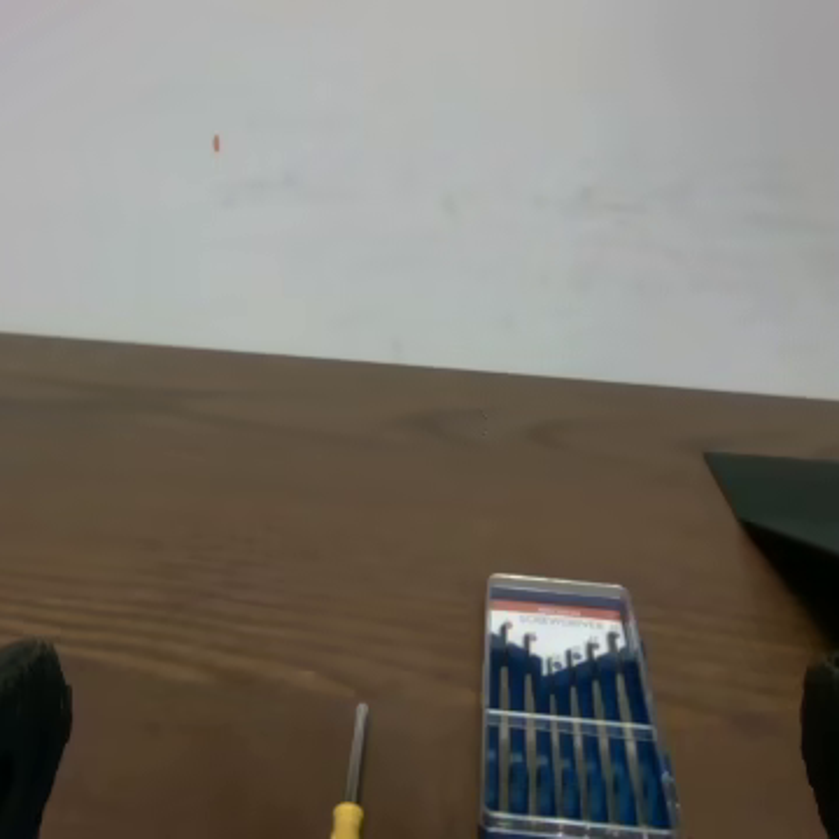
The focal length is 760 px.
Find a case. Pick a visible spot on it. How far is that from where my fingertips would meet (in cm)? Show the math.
Where the fingertips would meet: at (431, 689), depth ≈ 9.5 cm
Case: at (567, 735), depth ≈ 29.4 cm
Ahead = object depth - fingertip depth = 29.4 - 9.5 = 19.9 cm
Right of the fingertips ≈ 5.1 cm
Down from the fingertips ≈ 8.9 cm
Total distance = √(ahead² + right² + down²) = √(19.9² + 5.1² + 8.9²) = 22.4 cm
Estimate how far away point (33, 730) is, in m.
0.09
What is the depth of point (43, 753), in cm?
9.1
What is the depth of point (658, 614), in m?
0.38
